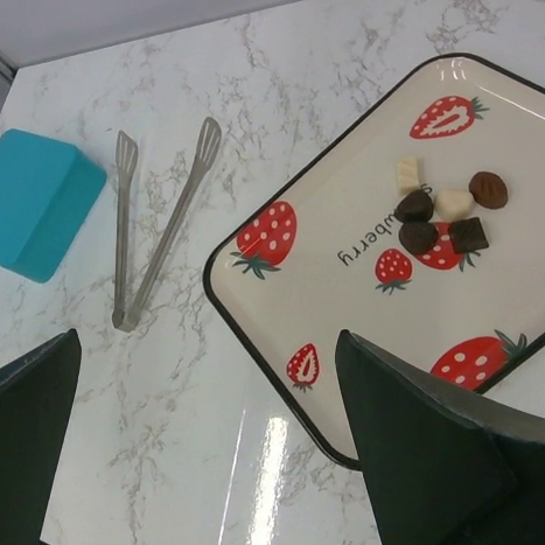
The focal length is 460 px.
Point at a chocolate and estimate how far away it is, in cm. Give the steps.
Position in the image: (487, 187)
Edges: (488, 172), (488, 208)
Apparent size = 208 - 172 = 36 px
Real size ≈ 3.2 cm
Distance from the camera = focal length · real size / apparent size = 460 · 3.2 / 36 = 40.9 cm
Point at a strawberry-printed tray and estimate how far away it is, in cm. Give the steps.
Position in the image: (315, 265)
Edges: (338, 138), (521, 361)
Apparent size = √((521 - 338)² + (361 - 138)²) = 288 px
Real size ≈ 26.8 cm
Distance from the camera = focal length · real size / apparent size = 460 · 26.8 / 288 = 42.8 cm
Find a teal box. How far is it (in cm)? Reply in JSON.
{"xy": [22, 210], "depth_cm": 59.1}
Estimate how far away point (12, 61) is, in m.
0.879
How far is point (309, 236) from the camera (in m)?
0.466
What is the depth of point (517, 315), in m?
0.360
